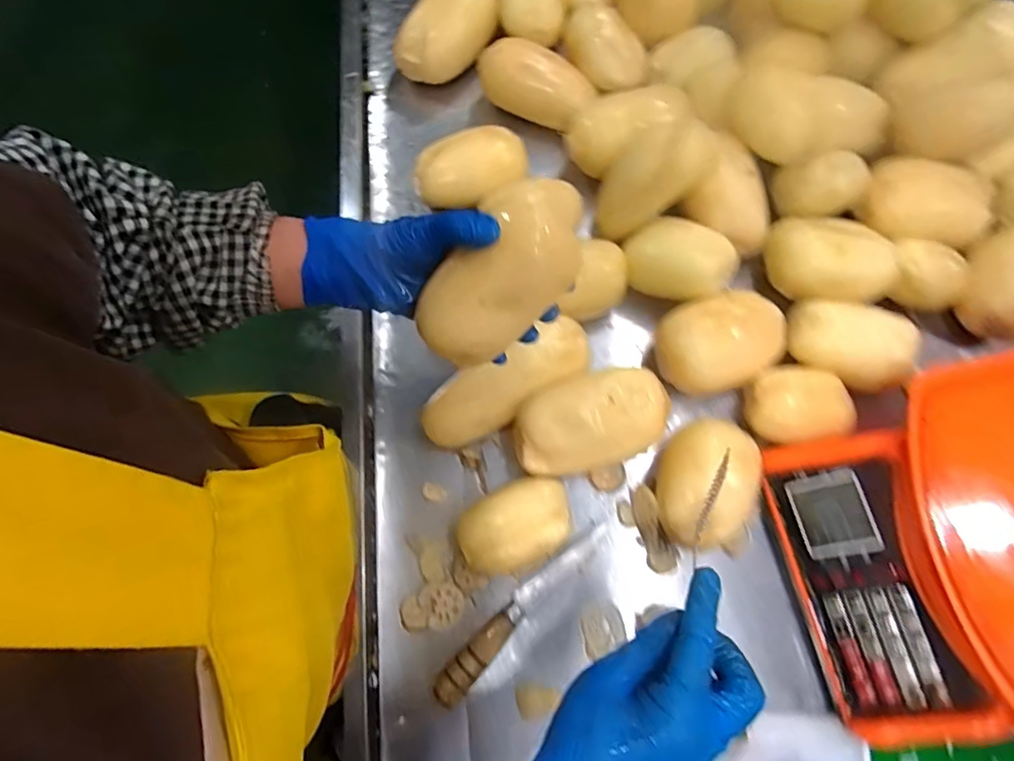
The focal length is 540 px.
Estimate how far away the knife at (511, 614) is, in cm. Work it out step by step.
Edges: (597, 522), (437, 701)
Actual size across the line of sight ≈ 21.1 cm
Size in pixels = √((597 - 437)² + (701 - 522)²) = 240 px
Distance = focal length · actual size / size in pixels = 540 · 21.1 / 240 = 47.5 cm
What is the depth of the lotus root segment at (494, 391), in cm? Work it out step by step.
Edges: (423, 431), (587, 338)
Actual size across the line of sight ≈ 17.8 cm
Size in pixels = √((587 - 423)² + (431 - 338)²) = 189 px
Distance = focal length · actual size / size in pixels = 540 · 17.8 / 189 = 50.9 cm
